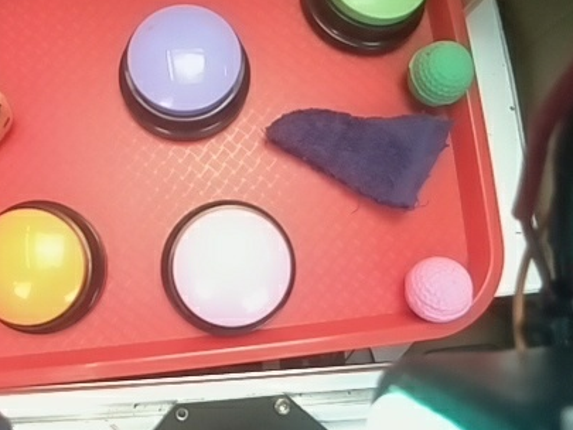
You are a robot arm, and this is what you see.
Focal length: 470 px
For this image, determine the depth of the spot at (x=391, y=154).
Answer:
About 325 millimetres
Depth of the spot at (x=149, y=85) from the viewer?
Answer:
About 285 millimetres
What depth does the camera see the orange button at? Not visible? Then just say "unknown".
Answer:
About 246 millimetres
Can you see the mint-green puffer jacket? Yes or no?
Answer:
No
